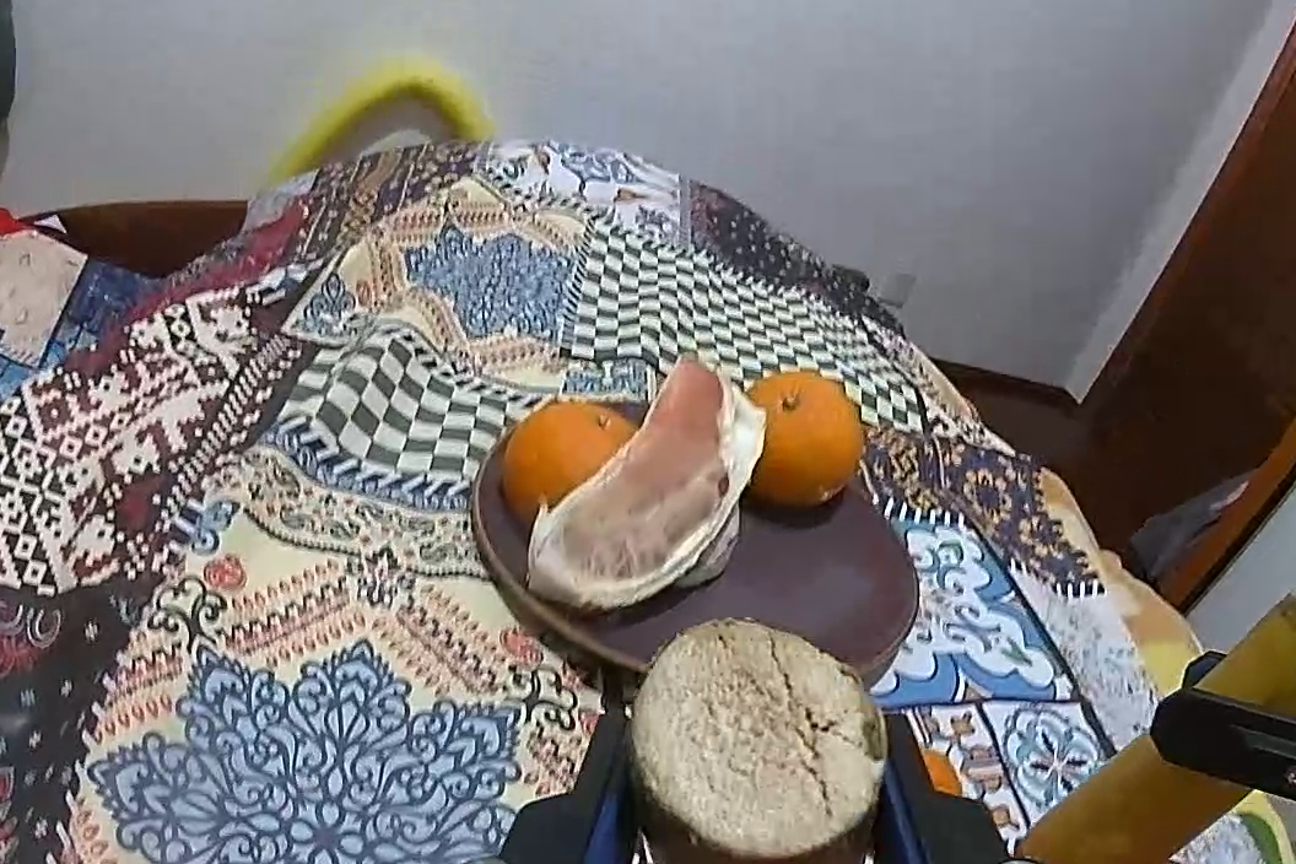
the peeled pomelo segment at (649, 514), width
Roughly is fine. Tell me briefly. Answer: The real width of the peeled pomelo segment at (649, 514) is roughly 5cm.
